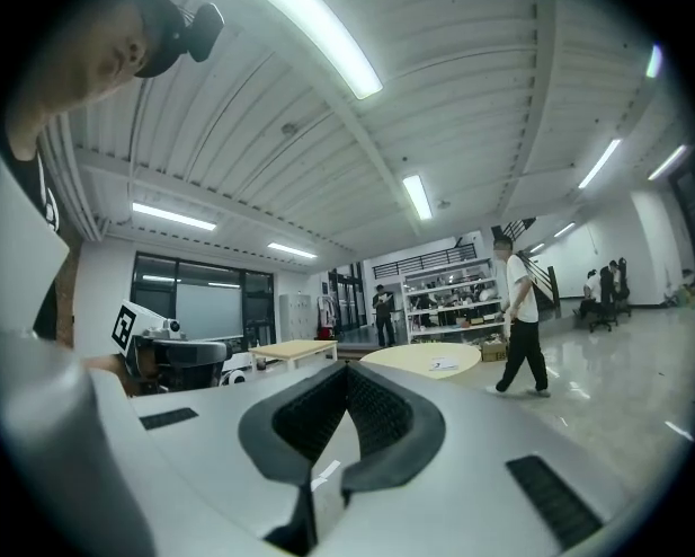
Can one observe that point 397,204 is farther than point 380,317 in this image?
No

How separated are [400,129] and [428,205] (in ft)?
3.768

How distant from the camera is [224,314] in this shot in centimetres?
377.0

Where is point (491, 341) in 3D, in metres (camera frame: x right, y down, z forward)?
(2.623, 1.140, 2.442)

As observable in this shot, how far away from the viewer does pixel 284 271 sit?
5.241 meters

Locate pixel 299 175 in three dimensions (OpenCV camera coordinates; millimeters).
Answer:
(-617, -1313, 1931)

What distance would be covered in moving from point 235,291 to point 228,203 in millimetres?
2845

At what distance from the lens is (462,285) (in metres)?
2.930

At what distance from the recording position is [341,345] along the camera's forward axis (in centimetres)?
476.7

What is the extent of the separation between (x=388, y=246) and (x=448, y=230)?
1.594m

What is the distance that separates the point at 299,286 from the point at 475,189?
5382 millimetres

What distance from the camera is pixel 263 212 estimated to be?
8.334 feet

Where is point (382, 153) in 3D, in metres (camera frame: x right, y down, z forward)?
(0.408, -1.462, 1.714)

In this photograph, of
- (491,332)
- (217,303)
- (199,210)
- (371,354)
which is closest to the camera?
(371,354)

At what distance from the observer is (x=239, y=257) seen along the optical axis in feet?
13.349

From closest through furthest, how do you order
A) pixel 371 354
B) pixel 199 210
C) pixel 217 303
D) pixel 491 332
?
pixel 371 354, pixel 199 210, pixel 491 332, pixel 217 303

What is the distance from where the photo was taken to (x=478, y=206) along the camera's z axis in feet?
9.337

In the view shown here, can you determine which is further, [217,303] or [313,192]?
[217,303]

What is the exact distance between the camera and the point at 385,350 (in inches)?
66.17

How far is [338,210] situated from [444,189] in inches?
71.95

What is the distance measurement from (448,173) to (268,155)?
2.386 meters

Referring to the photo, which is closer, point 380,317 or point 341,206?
point 341,206

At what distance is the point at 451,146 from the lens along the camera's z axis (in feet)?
5.071
